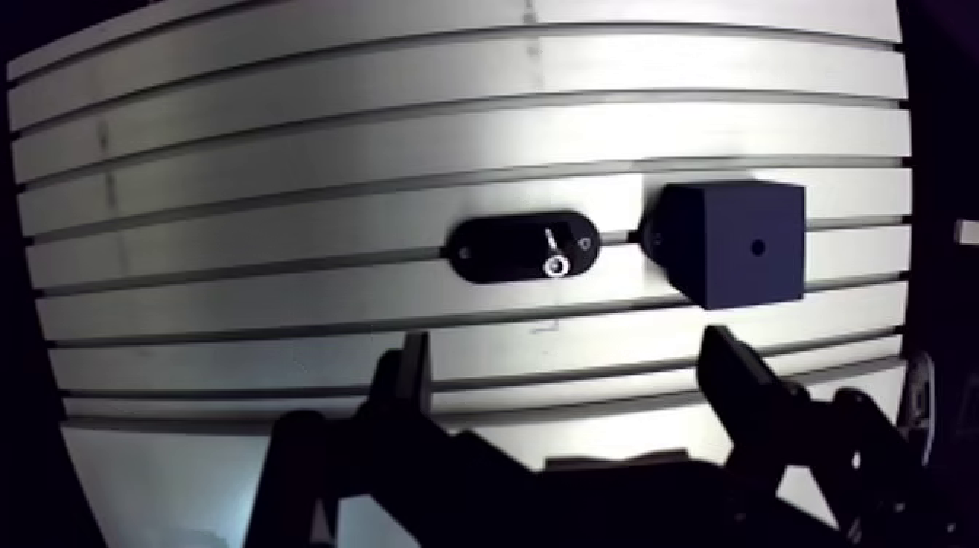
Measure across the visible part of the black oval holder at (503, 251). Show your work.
Real size ~ 4.4 cm
Edge pixels: (518, 214), (524, 279)
Size in the image = sqrt((524 - 518)**2 + (279 - 214)**2) = 65 px
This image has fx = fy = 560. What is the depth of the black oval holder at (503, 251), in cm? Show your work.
Distance from the camera = focal length * real size / size in the image = 560 * 4.4 / 65 = 37.9 cm
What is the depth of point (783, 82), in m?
0.355
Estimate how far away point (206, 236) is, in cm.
39.3
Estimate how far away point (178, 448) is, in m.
0.417
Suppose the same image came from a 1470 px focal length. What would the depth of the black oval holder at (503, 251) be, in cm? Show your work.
Distance from the camera = focal length * real size / size in the image = 1470 * 4.4 / 65 = 99.5 cm
